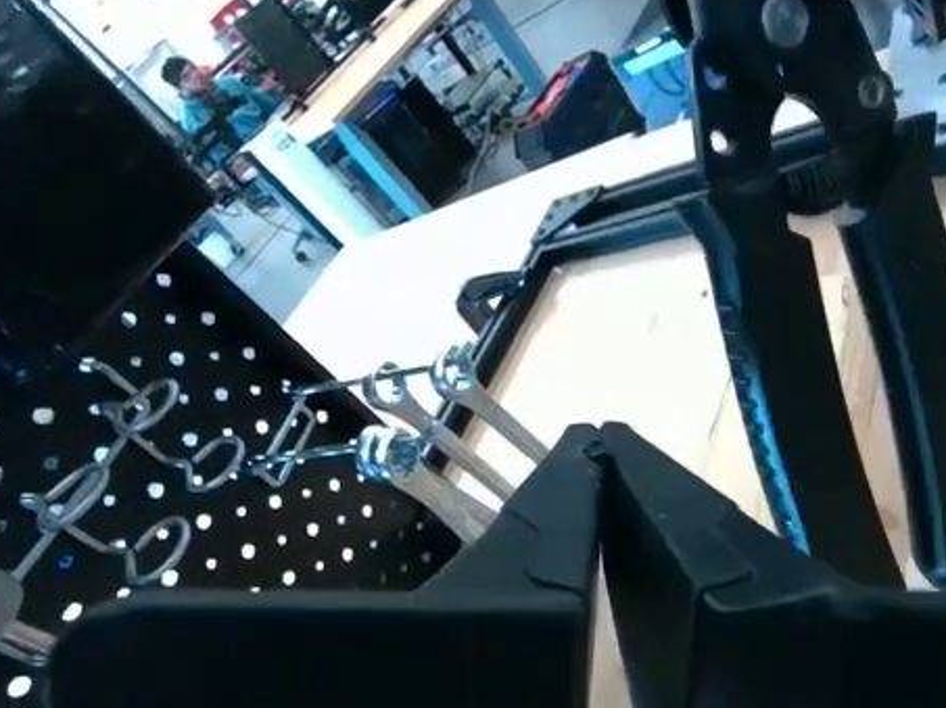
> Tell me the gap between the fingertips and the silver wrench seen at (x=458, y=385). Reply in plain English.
From the fingertips, the distance to the silver wrench seen at (x=458, y=385) comes to 7 in.
